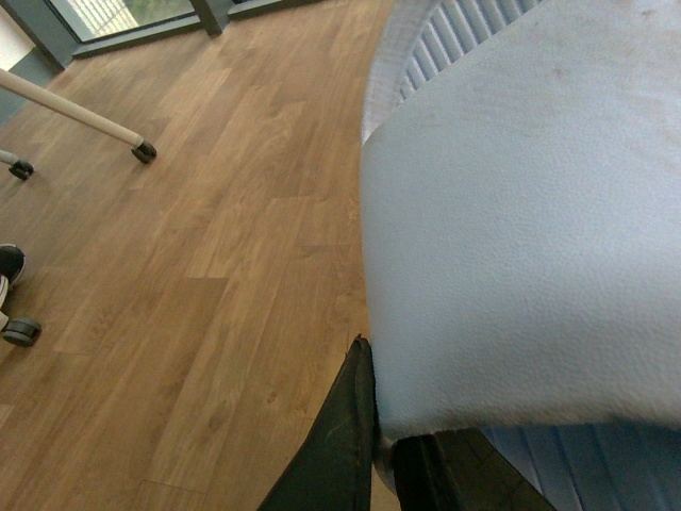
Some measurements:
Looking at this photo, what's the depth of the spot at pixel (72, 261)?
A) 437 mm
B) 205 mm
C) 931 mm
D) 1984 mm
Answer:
C
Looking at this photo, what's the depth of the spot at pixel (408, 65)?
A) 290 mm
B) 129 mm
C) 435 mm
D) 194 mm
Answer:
B
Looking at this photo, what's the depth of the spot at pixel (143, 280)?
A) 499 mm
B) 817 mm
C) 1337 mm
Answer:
B
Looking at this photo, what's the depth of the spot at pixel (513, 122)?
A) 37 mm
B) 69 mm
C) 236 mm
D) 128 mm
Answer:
B
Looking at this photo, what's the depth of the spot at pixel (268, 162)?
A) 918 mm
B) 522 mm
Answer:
A
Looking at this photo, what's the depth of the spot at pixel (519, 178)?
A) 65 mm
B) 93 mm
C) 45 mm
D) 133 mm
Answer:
A
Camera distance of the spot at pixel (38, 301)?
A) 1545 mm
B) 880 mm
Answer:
B
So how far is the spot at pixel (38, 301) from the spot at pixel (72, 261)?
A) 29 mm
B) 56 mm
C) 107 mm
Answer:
C
